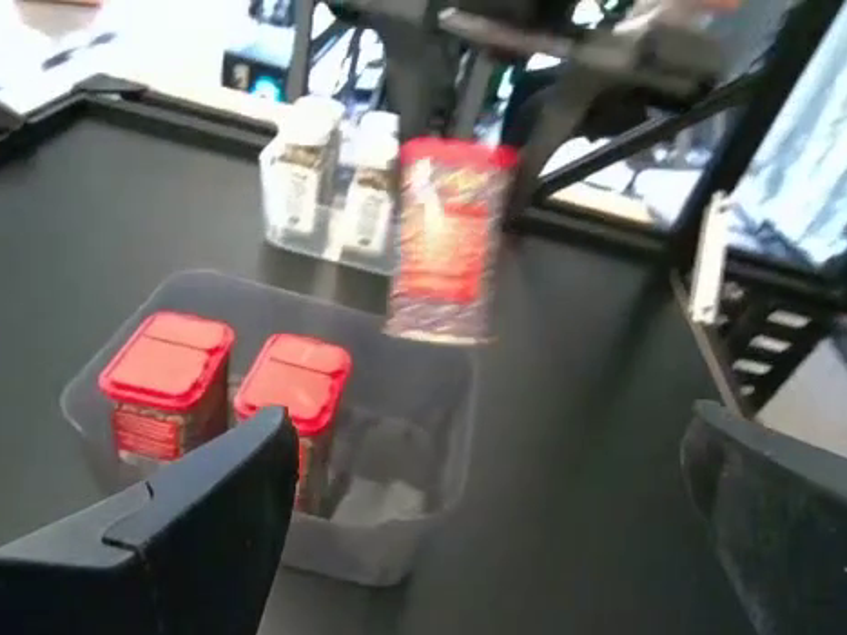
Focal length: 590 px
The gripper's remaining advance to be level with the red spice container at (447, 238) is 5.7 inches.
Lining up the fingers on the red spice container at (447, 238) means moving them 0.2 inches to the left and 0.4 inches up.
